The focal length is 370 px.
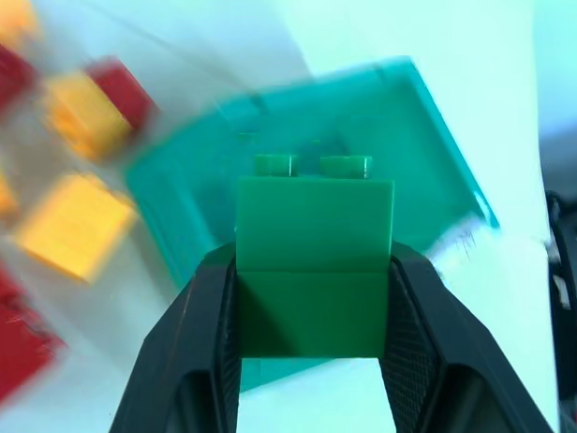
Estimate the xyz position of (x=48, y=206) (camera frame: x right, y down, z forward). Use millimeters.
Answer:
(-101, -4, 153)

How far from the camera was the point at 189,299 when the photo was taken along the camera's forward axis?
0.221ft

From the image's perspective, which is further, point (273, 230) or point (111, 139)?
point (111, 139)

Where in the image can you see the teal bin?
[365, 117]

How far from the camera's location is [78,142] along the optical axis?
0.177 metres

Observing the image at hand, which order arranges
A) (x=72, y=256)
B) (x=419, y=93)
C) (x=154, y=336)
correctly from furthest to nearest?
(x=419, y=93)
(x=72, y=256)
(x=154, y=336)

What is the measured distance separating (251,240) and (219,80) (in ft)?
0.658

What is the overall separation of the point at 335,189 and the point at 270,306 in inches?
1.09

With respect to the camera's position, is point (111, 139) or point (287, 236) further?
point (111, 139)

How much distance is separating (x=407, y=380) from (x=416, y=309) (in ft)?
0.046

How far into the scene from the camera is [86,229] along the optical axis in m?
0.156

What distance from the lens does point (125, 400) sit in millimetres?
56

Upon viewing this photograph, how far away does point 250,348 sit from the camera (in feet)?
0.251

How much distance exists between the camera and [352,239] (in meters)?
0.076

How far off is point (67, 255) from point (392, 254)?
0.435ft

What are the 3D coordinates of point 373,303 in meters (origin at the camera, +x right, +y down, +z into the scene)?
(0.018, 0.018, 0.076)

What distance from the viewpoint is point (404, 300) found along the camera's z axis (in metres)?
0.068

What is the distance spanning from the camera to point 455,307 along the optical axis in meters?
0.065
